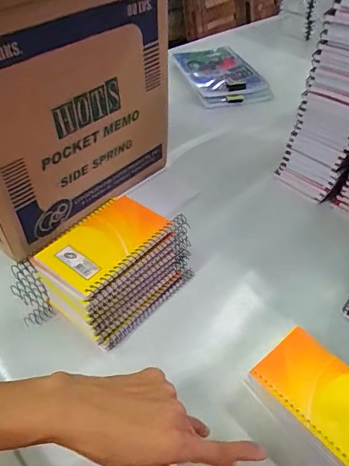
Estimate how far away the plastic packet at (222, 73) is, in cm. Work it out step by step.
Edges: (172, 55), (271, 97)
Actual span: about 25.2 cm
Span in pixels = sqrt((271 - 172)^2 + (97 - 55)^2) = 108 px
Focal length: about 400 px
Depth = focal length * actual span / span in pixels = 400 * 25.2 / 108 = 93.3 cm
